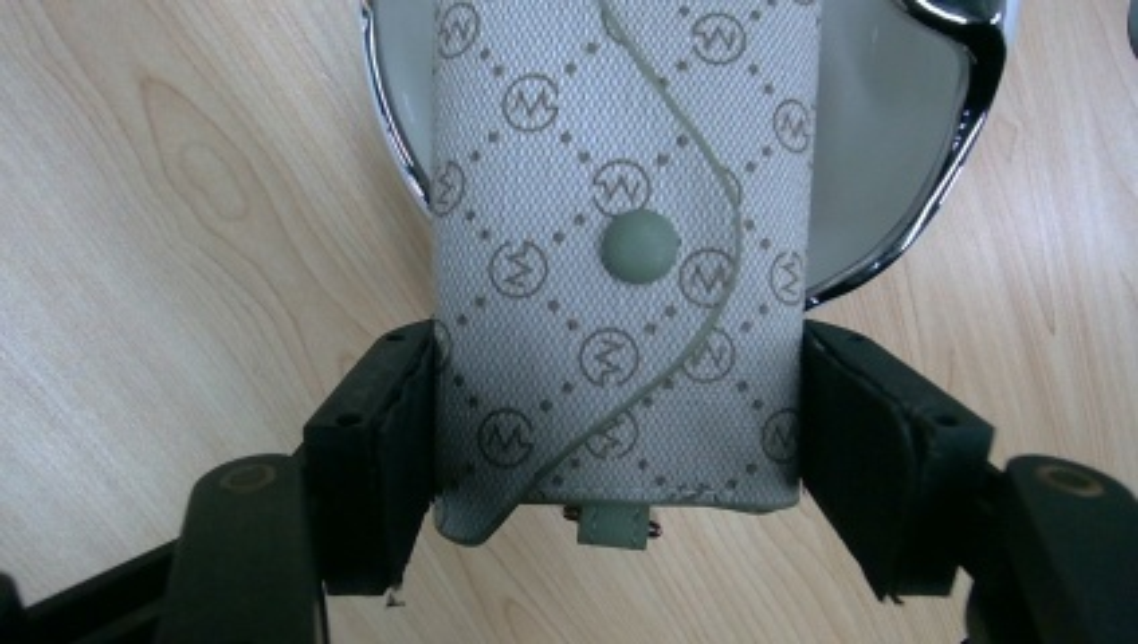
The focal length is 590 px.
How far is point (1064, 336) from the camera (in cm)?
28.2
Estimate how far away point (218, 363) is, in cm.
18.6
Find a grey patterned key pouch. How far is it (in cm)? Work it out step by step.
Location: (626, 105)
Edge pixels: (437, 268), (804, 275)
Apparent size = √((804 − 437)² + (275 − 268)²) = 367 px
Physical size ≈ 5.3 cm
Distance = focal length × physical size / apparent size = 590 × 5.3 / 367 = 8.5 cm
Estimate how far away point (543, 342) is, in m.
0.081
